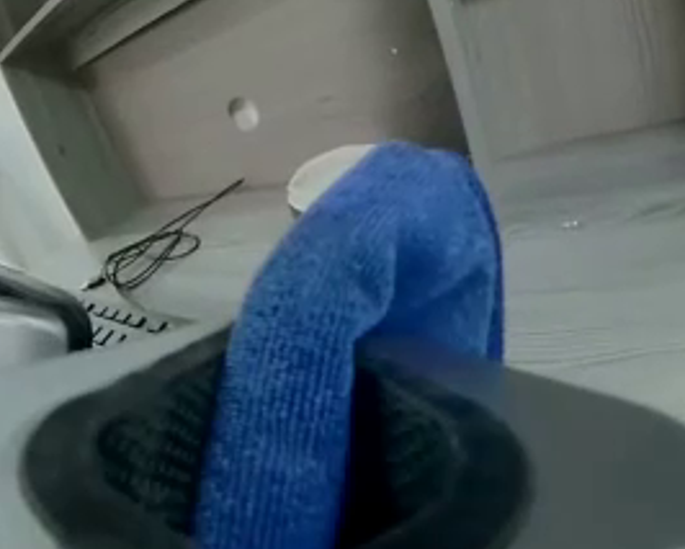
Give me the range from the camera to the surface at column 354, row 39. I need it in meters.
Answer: 0.359m.
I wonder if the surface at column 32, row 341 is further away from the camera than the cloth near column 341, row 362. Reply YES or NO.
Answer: YES.
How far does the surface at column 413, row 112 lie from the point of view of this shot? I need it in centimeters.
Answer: 39.5cm.
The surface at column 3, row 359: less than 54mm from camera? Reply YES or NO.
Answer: NO.
